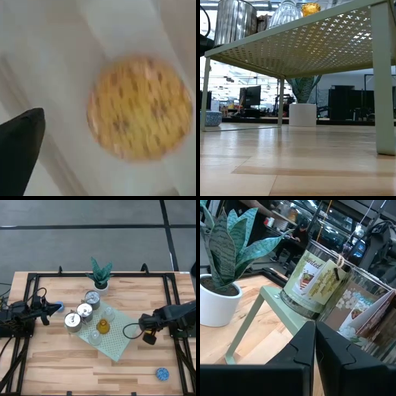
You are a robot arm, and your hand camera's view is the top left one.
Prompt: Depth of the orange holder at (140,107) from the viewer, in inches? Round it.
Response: 6 inches

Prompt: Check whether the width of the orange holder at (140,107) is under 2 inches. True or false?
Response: false

